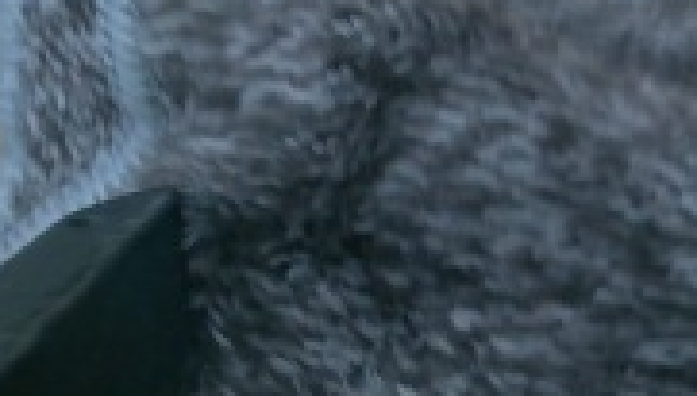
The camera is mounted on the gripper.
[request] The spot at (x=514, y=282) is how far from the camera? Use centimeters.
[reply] Approx. 9.0 cm.
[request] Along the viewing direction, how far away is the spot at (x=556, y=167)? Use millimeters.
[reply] Approx. 90 mm.
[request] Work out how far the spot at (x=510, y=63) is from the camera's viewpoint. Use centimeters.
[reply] Approx. 9.5 cm.
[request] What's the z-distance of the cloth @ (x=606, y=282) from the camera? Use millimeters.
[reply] Approx. 87 mm.
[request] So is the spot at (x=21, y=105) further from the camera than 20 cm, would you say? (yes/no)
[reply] No.
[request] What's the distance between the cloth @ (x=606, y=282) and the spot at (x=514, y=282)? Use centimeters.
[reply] Approx. 1.0 cm.
